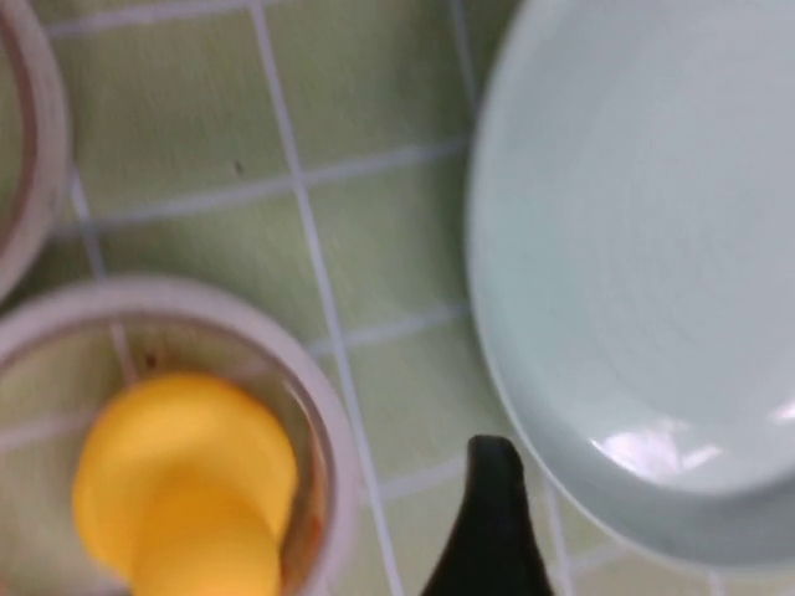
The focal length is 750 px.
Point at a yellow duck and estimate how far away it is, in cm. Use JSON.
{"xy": [186, 481], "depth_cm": 14.6}
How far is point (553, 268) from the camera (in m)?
0.199
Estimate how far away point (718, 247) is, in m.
0.213
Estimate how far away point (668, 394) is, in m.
0.212
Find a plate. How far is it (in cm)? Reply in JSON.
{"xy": [630, 235], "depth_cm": 20.4}
